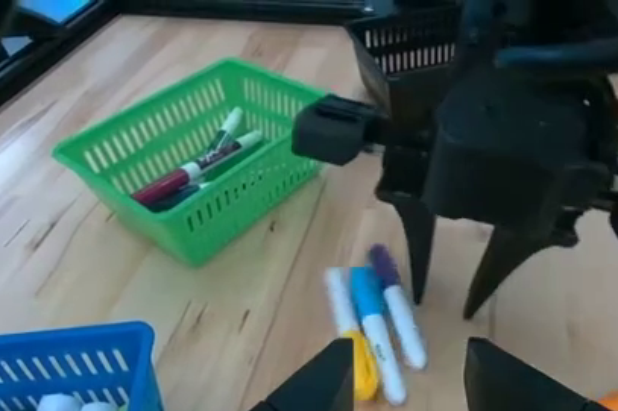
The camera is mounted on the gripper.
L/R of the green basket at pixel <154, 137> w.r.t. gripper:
Left
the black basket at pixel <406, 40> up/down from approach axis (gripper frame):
Up 4.2 inches
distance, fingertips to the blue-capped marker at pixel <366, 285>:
6.8 inches
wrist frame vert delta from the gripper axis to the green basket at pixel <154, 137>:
Up 1.2 inches
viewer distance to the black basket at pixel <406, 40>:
17.8 inches
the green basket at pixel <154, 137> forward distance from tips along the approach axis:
10.4 inches
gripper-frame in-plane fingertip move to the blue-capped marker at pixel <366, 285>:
Left 0.5 inches; down 1.8 inches
